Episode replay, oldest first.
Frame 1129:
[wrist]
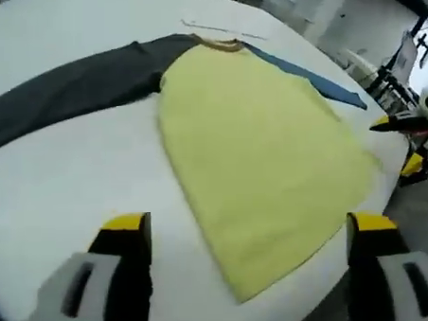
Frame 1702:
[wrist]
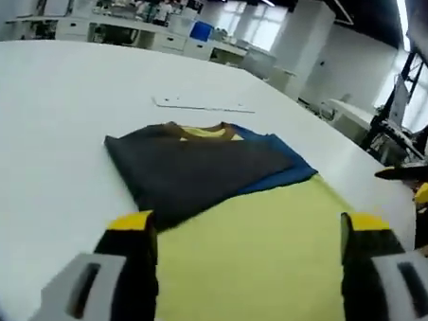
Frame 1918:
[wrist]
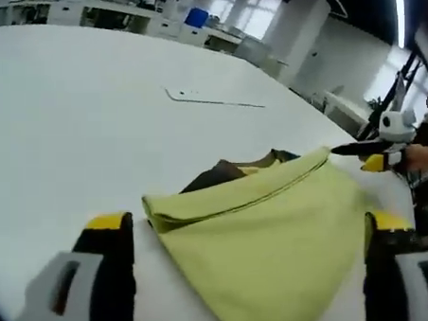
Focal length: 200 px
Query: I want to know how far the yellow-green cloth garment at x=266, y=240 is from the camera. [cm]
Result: Around 19.9 cm.
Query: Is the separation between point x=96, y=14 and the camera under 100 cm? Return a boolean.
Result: False
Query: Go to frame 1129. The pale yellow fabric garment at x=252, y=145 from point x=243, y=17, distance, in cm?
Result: Best guess: 70.5 cm.
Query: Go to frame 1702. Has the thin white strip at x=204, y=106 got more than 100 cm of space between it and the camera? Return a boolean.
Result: False
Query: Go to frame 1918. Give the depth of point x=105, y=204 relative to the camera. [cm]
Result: Roughly 16.8 cm from the viewpoint.
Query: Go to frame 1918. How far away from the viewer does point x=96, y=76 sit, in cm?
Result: Roughly 32.6 cm from the viewpoint.
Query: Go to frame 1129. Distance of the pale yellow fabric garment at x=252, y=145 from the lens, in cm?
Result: The pale yellow fabric garment at x=252, y=145 sits about 23.7 cm away.
